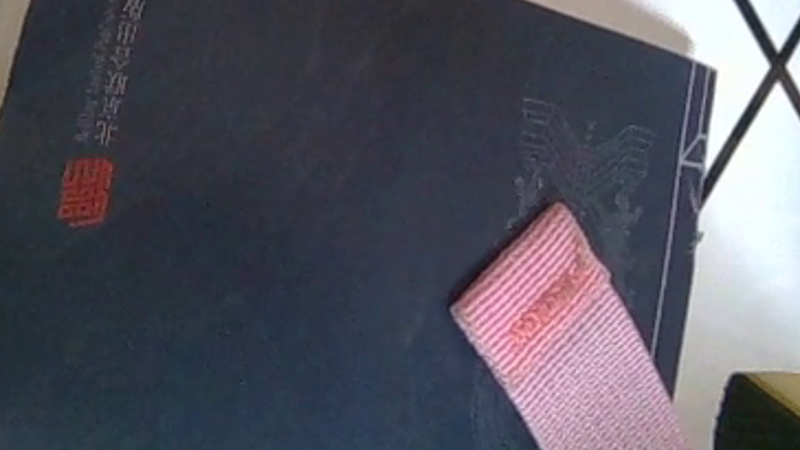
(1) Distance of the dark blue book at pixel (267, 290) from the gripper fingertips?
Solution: 21 millimeters.
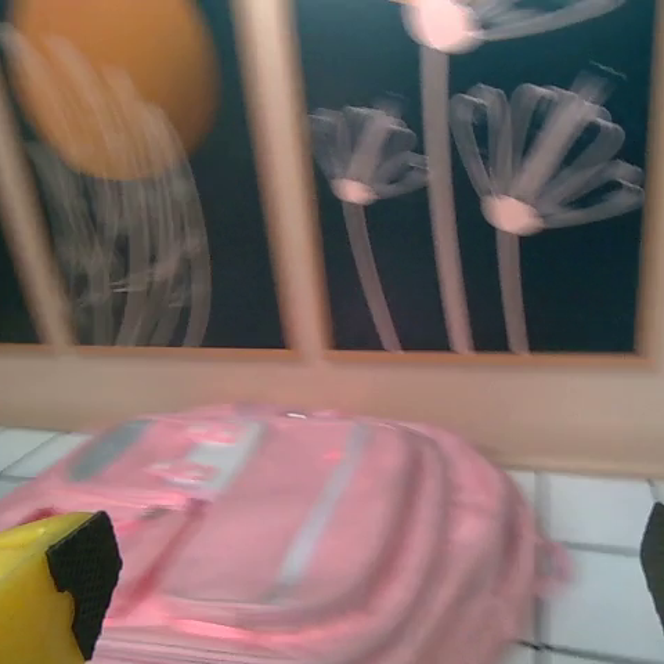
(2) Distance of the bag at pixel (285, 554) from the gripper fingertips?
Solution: 297 millimeters.
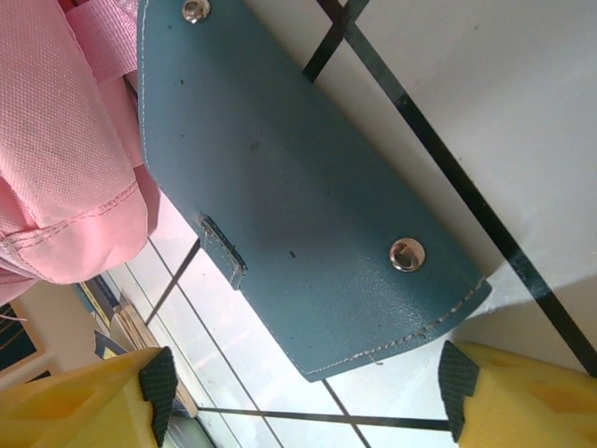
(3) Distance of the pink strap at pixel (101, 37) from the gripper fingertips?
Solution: 131 millimeters.
